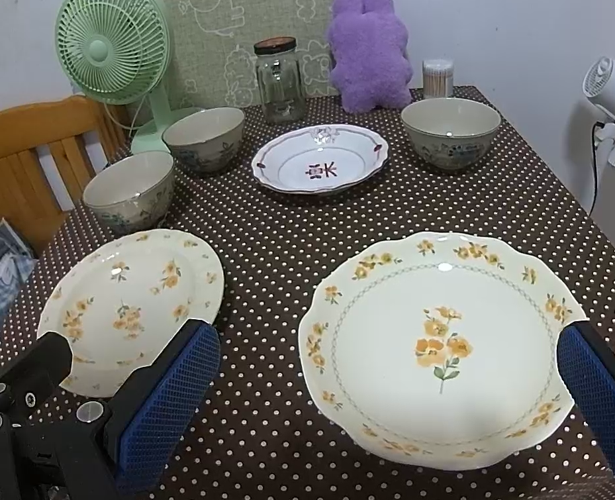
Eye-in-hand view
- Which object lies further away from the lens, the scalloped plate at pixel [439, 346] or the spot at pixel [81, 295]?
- the spot at pixel [81, 295]
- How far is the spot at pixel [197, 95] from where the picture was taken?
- The depth is 30.1 inches.
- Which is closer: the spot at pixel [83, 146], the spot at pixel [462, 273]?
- The spot at pixel [462, 273], it seems.
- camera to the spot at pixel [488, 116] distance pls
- Approximately 18.2 inches.
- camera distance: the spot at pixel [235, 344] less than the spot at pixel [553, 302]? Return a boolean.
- False
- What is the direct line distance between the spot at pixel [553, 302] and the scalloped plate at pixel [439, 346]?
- That's roughly 3.8 inches.
